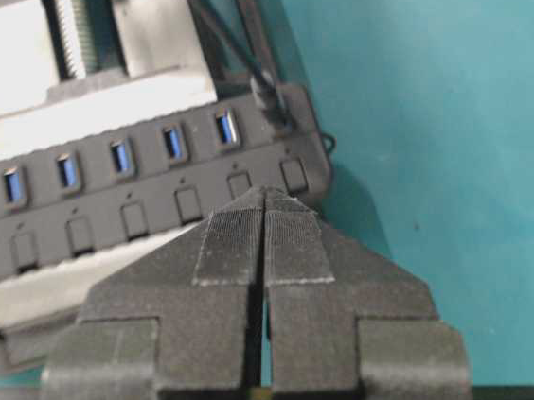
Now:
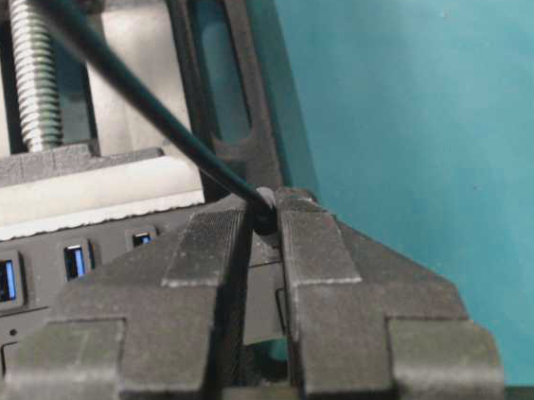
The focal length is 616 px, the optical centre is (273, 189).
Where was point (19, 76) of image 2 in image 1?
[62, 24]
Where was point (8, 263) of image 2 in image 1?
[66, 160]
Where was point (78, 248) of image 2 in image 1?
[120, 143]
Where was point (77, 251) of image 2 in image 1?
[119, 146]
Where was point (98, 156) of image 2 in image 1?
[129, 77]
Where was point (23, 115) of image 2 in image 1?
[68, 53]
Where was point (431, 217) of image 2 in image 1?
[414, 119]
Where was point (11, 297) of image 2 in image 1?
[72, 183]
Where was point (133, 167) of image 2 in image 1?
[158, 81]
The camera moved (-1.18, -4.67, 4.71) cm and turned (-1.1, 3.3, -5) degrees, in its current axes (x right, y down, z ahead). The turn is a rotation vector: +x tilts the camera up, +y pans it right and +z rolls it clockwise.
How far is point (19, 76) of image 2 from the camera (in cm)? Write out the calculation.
Match in image 1: (62, 24)
Lens distortion: small
Corrected for the turn = (62, 24) rotated by (1.1, -3.3, 5) degrees = (37, -12)
Parallax in y = -12 − 76 = -88 px
Pixels from centre = -12 − 189 = -201 px
Depth = (focal length × move down − pixels from centre × move ahead) ÷ parallax = (616 × (-4.67) − (-201) × 4.71) ÷ (-88) = (-2876.72 − (-946.71)) ÷ (-88) = -1930.01 ÷ (-88) = 21.9 cm
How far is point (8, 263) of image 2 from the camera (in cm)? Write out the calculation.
Match in image 1: (66, 160)
Lens distortion: small
Corrected for the turn = (66, 160) rotated by (1.1, -3.3, 5) degrees = (29, 127)
Parallax in y = 127 − 263 = -136 px
Pixels from centre = 127 − 189 = -62 px
Depth = (focal length × move down − pixels from centre × move ahead) ÷ parallax = (616 × (-4.67) − (-62) × 4.71) ÷ (-136) = (-2876.72 − (-292.02)) ÷ (-136) = -2584.7 ÷ (-136) = 19.0 cm
